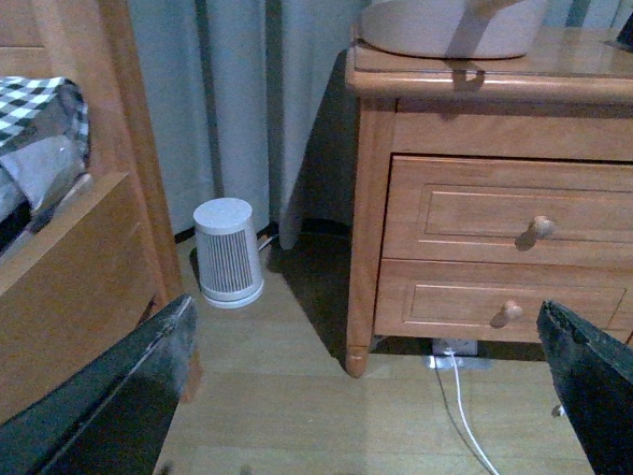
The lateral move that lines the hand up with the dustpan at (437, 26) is 107 mm to the right.
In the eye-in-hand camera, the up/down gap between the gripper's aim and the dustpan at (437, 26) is 24 mm up.
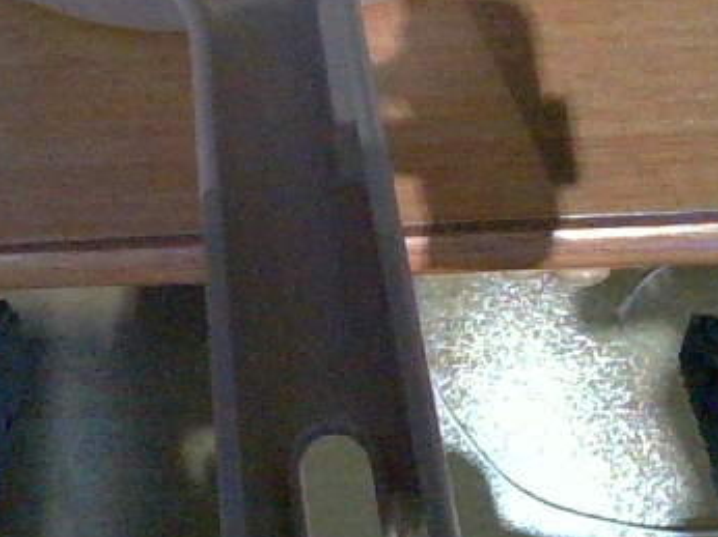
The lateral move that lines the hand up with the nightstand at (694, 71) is 92 mm to the right.
